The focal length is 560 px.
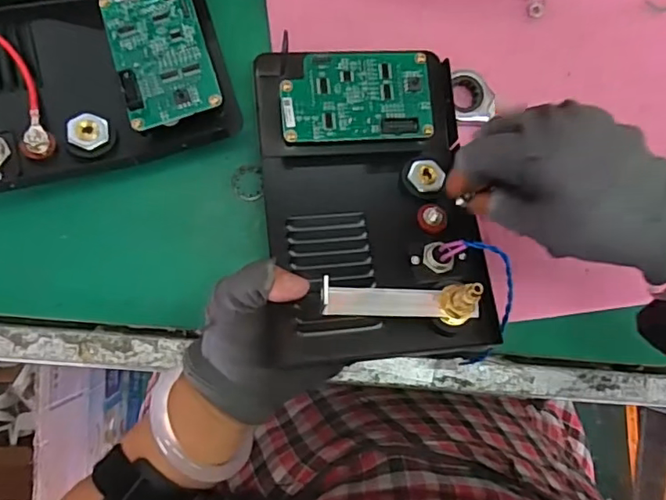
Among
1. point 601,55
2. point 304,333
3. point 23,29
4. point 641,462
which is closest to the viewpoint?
point 304,333

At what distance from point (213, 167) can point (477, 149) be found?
0.562 ft

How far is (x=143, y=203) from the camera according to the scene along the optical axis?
358 mm

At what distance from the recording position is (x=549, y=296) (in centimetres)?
39.0

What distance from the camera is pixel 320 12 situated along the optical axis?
1.255ft

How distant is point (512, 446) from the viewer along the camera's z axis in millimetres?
376

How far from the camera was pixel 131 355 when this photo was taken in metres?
0.36

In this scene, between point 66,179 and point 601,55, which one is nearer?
point 66,179

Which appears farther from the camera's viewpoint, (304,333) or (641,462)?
(641,462)

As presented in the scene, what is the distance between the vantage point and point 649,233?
0.824ft

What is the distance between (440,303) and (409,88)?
139 millimetres

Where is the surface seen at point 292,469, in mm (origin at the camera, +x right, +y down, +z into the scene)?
(-25, 136, 347)

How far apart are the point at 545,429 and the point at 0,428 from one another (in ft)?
2.77

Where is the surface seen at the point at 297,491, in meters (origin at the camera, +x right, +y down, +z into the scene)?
(-0.022, 0.145, 0.335)

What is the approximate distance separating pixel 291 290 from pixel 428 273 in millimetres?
89

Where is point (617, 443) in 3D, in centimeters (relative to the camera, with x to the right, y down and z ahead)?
(60.0, 40.7, 117.9)

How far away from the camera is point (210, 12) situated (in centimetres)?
36.9

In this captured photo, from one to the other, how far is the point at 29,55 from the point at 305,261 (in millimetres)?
213

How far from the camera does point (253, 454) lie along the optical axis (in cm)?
37.3

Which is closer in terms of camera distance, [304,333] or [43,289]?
[304,333]

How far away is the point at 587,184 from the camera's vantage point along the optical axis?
9.95 inches

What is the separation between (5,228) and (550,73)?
1.221 feet

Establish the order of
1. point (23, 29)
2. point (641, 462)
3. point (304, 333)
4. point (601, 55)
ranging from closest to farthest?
point (304, 333)
point (23, 29)
point (601, 55)
point (641, 462)
